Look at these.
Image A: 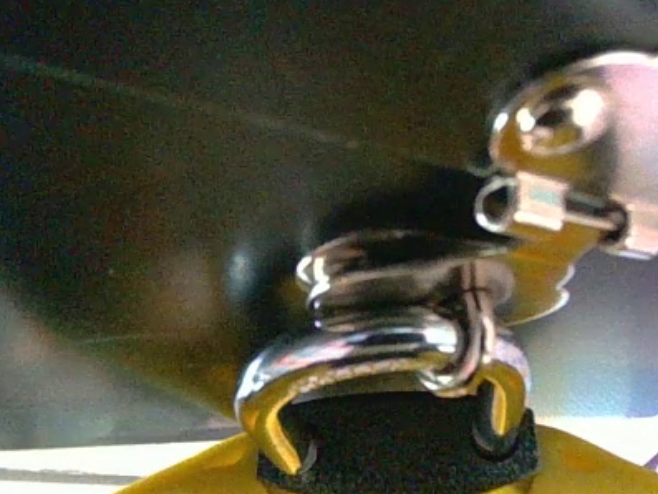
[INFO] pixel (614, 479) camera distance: 7.1 cm
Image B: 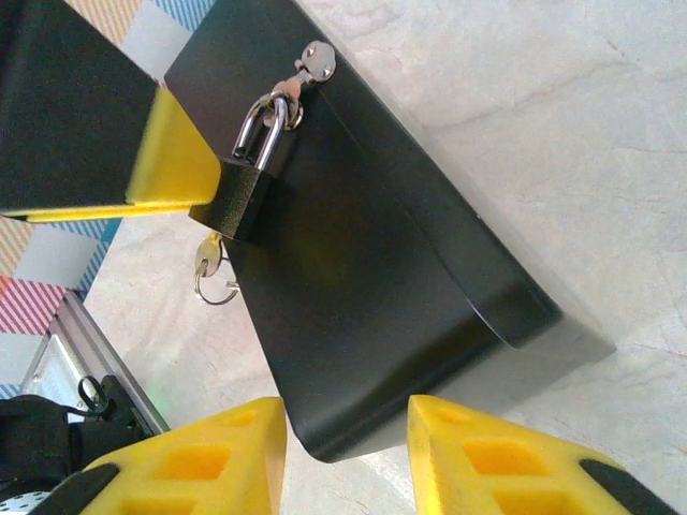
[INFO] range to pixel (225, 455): 6.9 cm
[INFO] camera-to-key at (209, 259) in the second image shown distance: 17.1 cm
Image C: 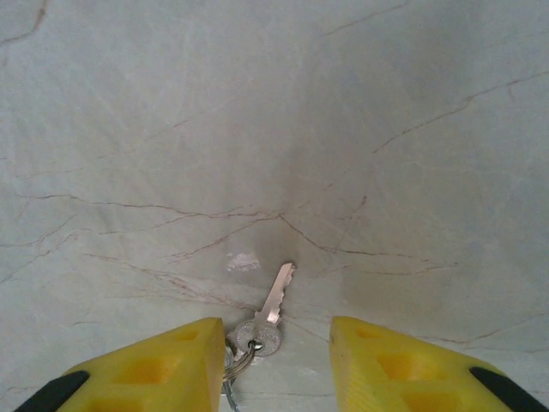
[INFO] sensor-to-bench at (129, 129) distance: 10.1 cm
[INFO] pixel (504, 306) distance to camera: 8.5 cm
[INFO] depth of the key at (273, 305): 10.8 cm
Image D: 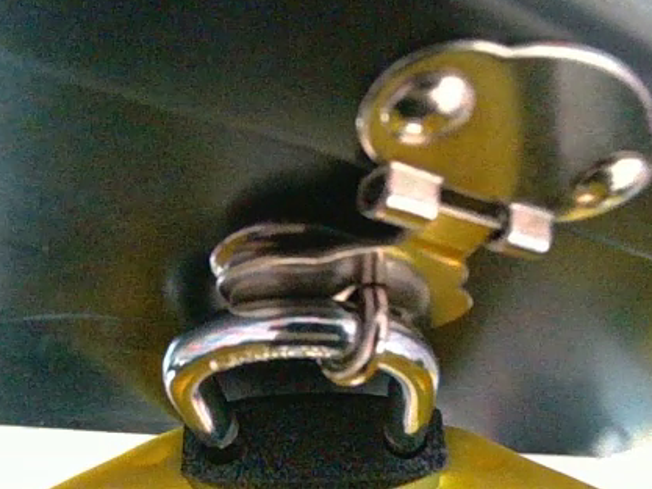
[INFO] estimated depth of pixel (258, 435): 7.4 cm
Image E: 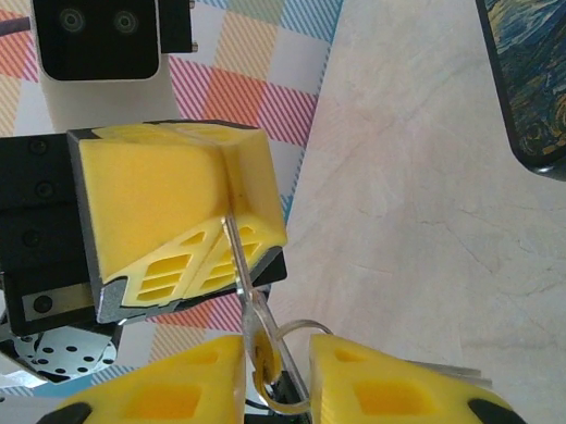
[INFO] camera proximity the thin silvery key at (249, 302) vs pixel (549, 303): The thin silvery key at (249, 302)
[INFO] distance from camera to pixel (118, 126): 12.8 cm
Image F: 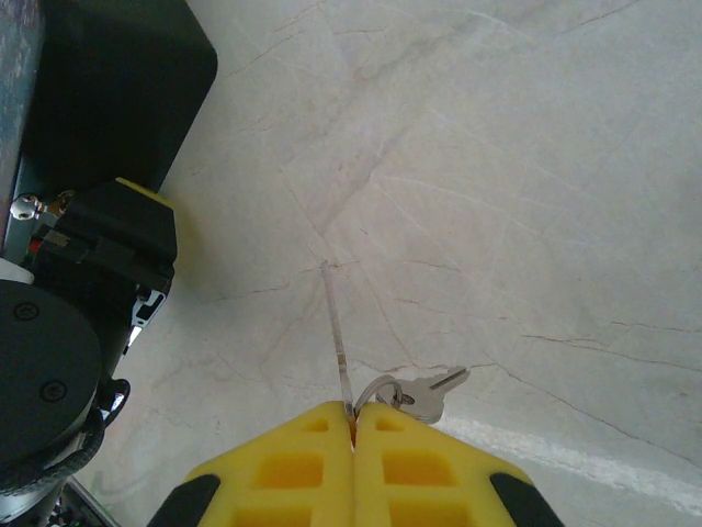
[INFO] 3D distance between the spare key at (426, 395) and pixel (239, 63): 20.0 cm
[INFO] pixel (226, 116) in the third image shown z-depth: 8.9 cm
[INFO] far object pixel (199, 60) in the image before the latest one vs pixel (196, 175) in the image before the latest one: Pixel (199, 60) in the image before the latest one
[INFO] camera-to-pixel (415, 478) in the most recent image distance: 7.1 cm
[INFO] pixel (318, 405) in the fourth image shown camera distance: 7.7 cm
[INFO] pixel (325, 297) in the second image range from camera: 13.5 cm
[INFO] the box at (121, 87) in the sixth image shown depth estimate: 21.4 cm
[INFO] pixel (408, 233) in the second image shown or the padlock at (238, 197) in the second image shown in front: Pixel (408, 233) in the second image shown
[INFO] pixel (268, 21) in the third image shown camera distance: 7.7 cm
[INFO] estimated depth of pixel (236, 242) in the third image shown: 10.4 cm
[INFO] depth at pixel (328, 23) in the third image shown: 7.4 cm
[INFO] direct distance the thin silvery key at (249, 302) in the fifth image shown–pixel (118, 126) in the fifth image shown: 7.2 cm
